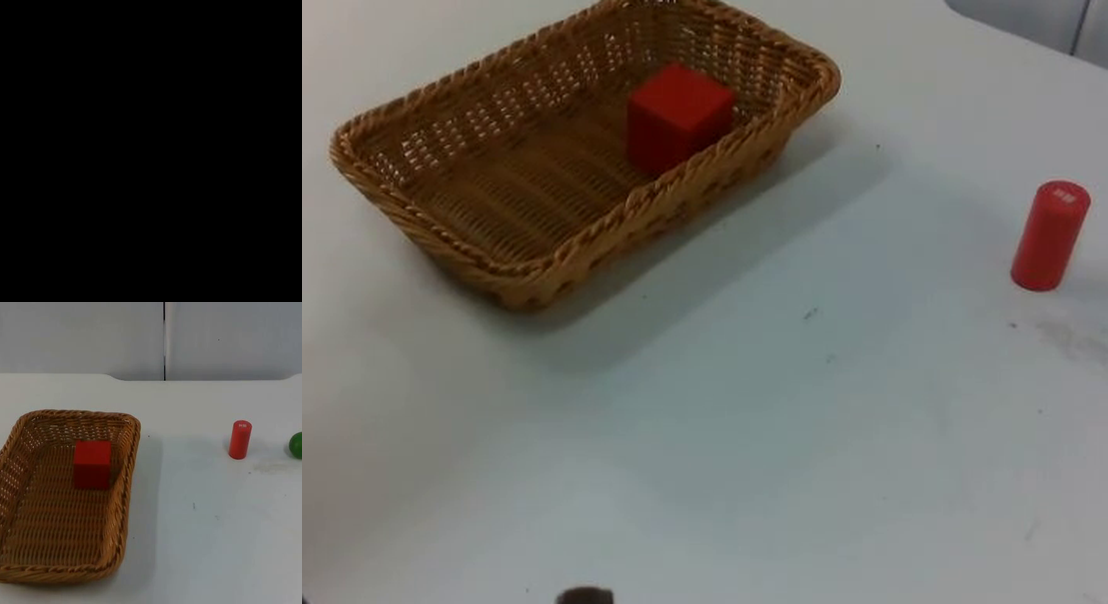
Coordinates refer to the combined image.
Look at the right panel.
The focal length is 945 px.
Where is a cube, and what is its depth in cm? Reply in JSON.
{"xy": [677, 114], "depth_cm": 58.5}
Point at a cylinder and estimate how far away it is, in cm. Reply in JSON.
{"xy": [1051, 235], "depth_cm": 53.1}
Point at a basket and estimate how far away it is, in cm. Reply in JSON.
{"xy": [500, 276], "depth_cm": 50.6}
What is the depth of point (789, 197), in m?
0.632
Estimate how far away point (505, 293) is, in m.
0.527
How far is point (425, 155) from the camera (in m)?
0.623
